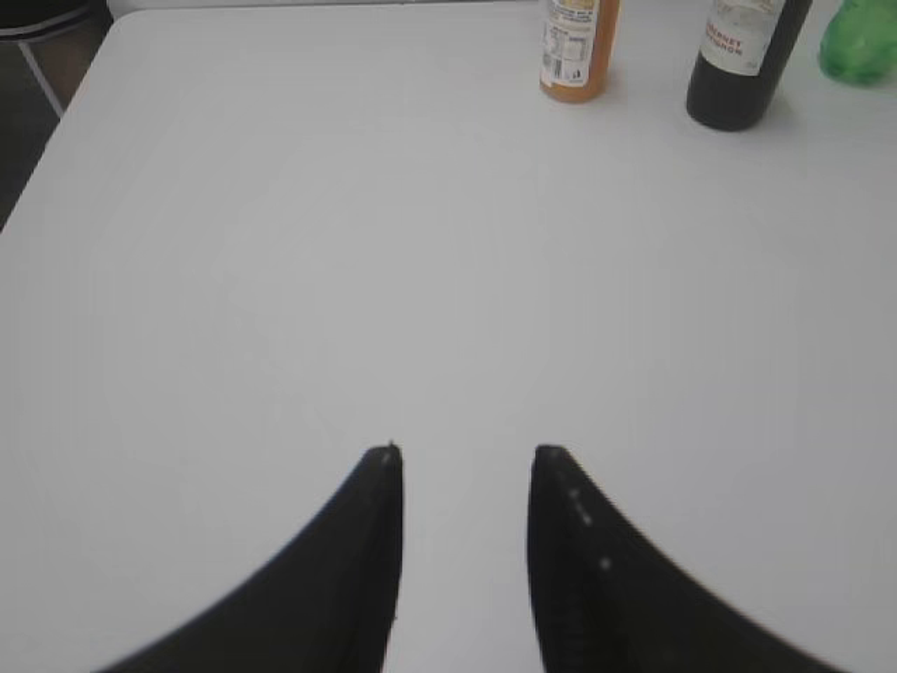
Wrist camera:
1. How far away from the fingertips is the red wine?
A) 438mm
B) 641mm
A
